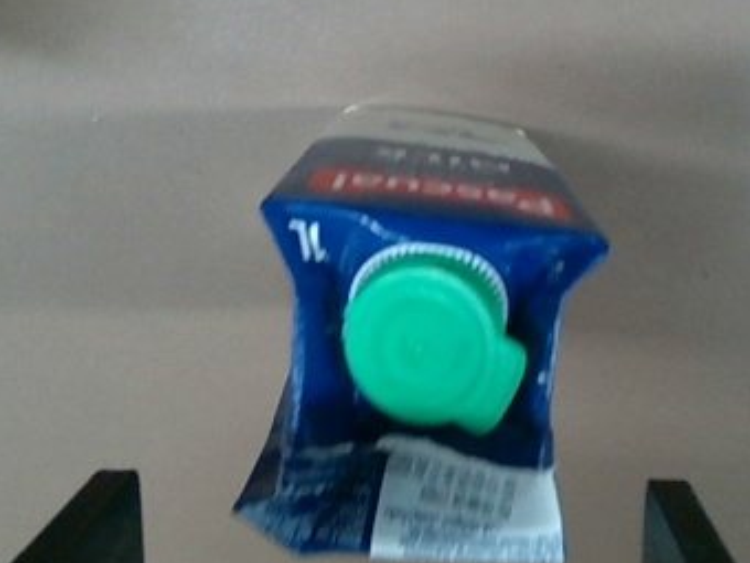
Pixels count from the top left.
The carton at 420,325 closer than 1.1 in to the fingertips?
no
